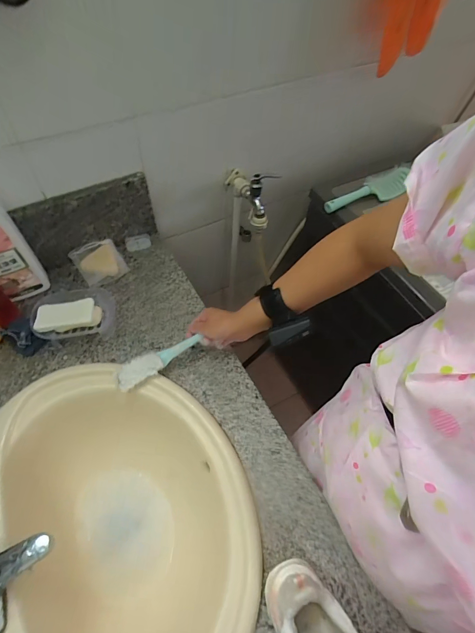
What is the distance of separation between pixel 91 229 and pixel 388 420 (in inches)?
25.84

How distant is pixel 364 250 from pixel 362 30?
0.655 m

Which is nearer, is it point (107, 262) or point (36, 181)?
point (36, 181)

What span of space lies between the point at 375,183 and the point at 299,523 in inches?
30.46

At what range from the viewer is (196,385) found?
0.621m

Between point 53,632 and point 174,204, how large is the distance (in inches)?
31.54

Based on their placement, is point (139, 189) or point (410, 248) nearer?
point (410, 248)

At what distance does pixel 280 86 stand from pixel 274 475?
757mm

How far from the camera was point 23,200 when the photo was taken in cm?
63.1

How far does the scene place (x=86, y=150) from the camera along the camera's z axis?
630mm

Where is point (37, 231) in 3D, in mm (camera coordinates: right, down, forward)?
(-402, -165, 677)

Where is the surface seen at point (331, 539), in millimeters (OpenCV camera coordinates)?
(138, 334, 495)

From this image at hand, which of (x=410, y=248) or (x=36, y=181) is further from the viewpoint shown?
(x=36, y=181)

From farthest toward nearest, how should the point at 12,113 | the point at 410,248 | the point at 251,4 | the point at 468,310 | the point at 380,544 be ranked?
1. the point at 251,4
2. the point at 12,113
3. the point at 380,544
4. the point at 410,248
5. the point at 468,310

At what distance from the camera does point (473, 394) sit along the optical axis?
22.4 centimetres

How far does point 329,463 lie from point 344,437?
0.054 meters

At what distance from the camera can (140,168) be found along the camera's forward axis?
706 millimetres

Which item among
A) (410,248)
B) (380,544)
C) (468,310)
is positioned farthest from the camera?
(380,544)

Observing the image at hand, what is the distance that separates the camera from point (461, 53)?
0.906 m

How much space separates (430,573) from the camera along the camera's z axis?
30.8 cm

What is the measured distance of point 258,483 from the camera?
53.4 centimetres

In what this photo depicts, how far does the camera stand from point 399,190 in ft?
2.893

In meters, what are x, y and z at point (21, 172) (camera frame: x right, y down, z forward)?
(-0.385, -0.251, 0.605)
